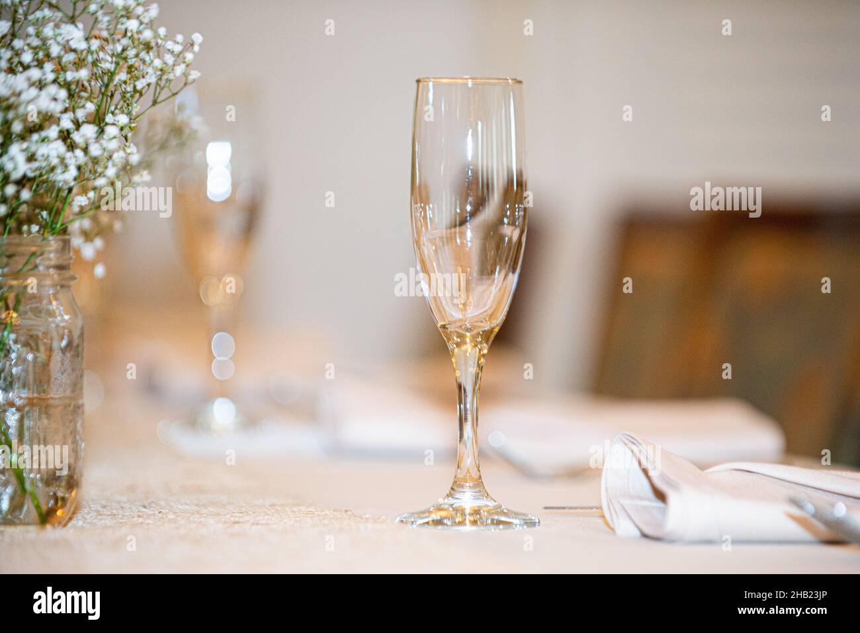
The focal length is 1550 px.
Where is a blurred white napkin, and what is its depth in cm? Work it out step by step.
Position in the image: (642, 418)
Edges: (480, 423), (782, 431)
Apparent size = sqrt((782 - 480)**2 + (431 - 423)**2) = 302 px
Actual size ~ 17.7 cm
Depth = focal length * actual size / apparent size = 1550 * 17.7 / 302 = 90.8 cm
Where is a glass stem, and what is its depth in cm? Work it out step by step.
Position in the image: (467, 419)
Edges: (467, 498), (469, 337)
Apparent size = sqrt((469 - 467)**2 + (498 - 337)**2) = 161 px
Actual size ~ 7.1 cm
Depth = focal length * actual size / apparent size = 1550 * 7.1 / 161 = 68.4 cm
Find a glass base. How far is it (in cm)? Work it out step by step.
Position in the image: (470, 514)
Edges: (401, 514), (538, 520)
Apparent size = sqrt((538 - 401)**2 + (520 - 514)**2) = 137 px
Actual size ~ 6.0 cm
Depth = focal length * actual size / apparent size = 1550 * 6.0 / 137 = 67.9 cm
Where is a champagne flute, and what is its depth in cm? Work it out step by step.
Position in the image: (470, 256)
Edges: (470, 77), (470, 528)
Apparent size = 528 - 77 = 451 px
Actual size ~ 19.4 cm
Depth = focal length * actual size / apparent size = 1550 * 19.4 / 451 = 66.7 cm
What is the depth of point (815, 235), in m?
1.303
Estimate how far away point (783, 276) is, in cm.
131.0
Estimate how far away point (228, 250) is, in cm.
111.3
